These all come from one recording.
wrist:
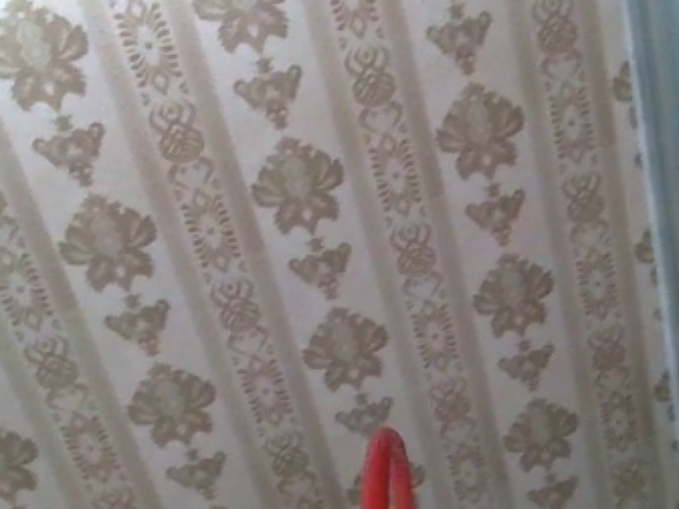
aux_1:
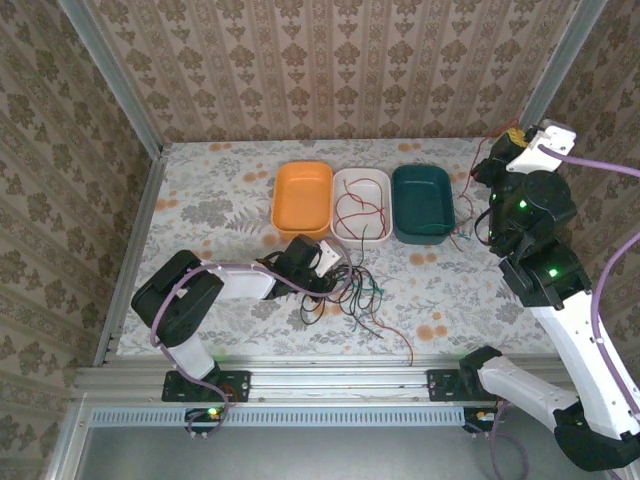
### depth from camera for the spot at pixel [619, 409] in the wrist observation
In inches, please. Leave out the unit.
26.7

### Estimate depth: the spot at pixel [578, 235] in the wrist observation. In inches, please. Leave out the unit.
24.6

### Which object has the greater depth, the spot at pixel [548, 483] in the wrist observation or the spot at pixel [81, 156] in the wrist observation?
spot at pixel [548, 483] in the wrist observation

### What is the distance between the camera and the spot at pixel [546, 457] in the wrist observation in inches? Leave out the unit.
26.7

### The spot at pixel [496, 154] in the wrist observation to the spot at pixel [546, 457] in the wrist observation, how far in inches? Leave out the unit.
10.8

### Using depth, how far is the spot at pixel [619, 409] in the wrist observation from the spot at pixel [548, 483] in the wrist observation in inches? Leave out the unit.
3.6

